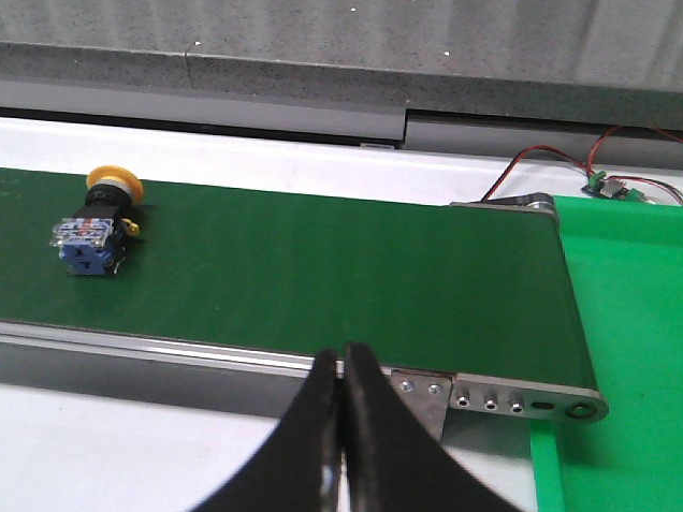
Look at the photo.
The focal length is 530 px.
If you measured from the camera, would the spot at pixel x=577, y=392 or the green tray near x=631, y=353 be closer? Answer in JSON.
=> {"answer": "spot at pixel x=577, y=392"}
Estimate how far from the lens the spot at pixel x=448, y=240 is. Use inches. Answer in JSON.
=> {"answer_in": 14.4}
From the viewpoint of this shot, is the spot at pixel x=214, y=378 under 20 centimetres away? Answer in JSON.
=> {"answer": false}
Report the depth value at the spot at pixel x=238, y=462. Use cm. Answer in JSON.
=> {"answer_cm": 32.2}
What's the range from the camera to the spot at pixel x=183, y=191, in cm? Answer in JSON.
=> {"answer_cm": 40.3}
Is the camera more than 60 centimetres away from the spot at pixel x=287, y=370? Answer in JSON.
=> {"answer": false}
